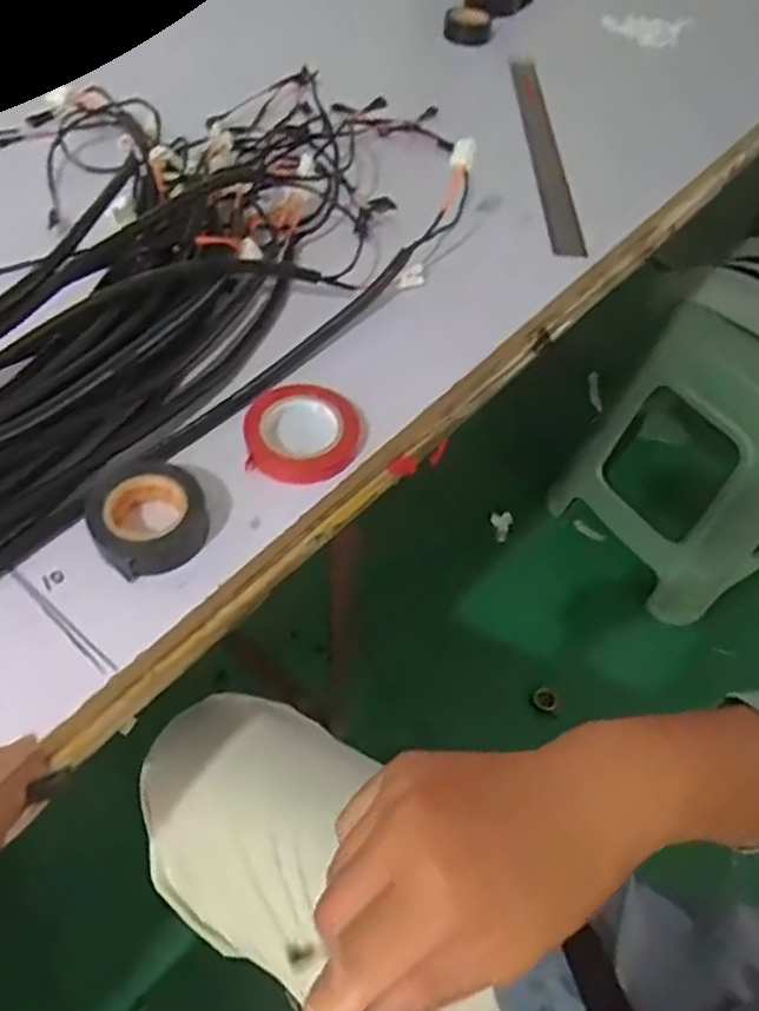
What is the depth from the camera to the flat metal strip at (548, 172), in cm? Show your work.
Opposite edges: (522, 61), (571, 257)
Actual size across the line of sight ≈ 16.9 cm
Size in the image = √((571 − 522)² + (257 − 61)²) = 202 px
Focal length ≈ 700 px
Distance = focal length × actual size ÷ size in the image = 700 × 16.9 ÷ 202 = 58.6 cm
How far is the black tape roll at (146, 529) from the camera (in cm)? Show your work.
Opposite edges: (85, 521), (210, 521)
Actual size across the line of sight ≈ 5.8 cm
Size in the image = 210 − 85 = 125 px
Distance = focal length × actual size ÷ size in the image = 700 × 5.8 ÷ 125 = 32.5 cm
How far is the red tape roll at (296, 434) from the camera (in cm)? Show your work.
Opposite edges: (243, 434), (365, 434)
Actual size across the line of sight ≈ 6.5 cm
Size in the image = 365 − 243 = 122 px
Distance = focal length × actual size ÷ size in the image = 700 × 6.5 ÷ 122 = 37.3 cm
